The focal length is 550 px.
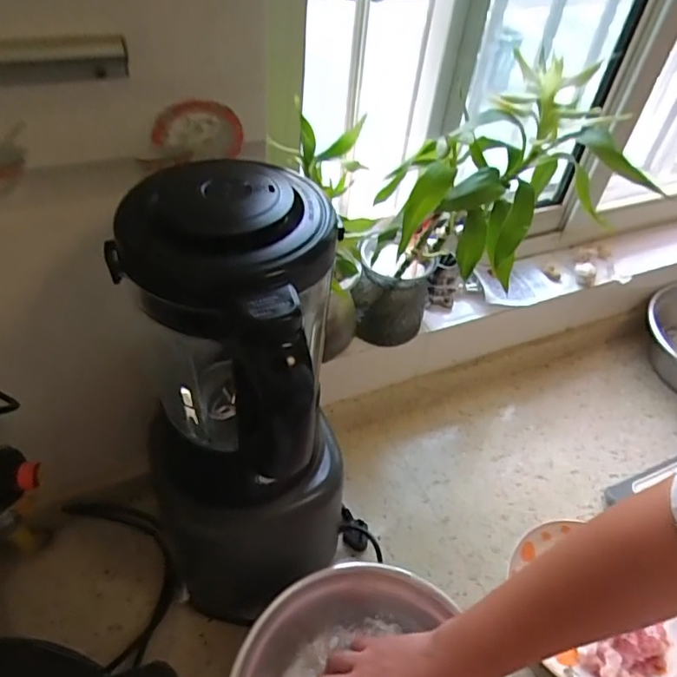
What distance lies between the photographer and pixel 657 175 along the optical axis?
3.353ft

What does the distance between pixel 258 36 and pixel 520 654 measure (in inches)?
21.14

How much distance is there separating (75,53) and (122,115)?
5.1cm

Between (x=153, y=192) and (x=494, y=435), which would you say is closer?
(x=153, y=192)

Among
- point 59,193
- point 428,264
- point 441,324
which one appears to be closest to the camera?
point 59,193

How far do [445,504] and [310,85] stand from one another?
2.632 ft

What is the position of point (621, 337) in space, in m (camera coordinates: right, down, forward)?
(0.505, -0.002, 0.977)

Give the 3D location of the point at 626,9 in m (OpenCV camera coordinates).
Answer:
(0.529, -0.604, 1.006)

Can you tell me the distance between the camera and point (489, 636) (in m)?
0.457

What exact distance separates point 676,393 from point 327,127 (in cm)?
81.0

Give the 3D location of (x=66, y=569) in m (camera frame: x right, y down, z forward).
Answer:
(-0.310, 0.264, 0.624)

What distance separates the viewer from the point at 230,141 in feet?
1.486

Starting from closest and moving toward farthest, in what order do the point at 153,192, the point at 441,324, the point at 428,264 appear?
the point at 153,192 → the point at 428,264 → the point at 441,324

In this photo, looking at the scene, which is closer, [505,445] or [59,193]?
[59,193]

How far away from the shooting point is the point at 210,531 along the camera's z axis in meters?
0.505

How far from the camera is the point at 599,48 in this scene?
1006 mm

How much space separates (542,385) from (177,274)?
2.388 feet

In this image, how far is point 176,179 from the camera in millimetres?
352

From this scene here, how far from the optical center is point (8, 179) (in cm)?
41.0

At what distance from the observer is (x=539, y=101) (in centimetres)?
50.6

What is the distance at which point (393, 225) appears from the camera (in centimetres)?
54.3

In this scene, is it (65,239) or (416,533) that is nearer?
(65,239)

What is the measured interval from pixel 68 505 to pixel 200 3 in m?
0.540
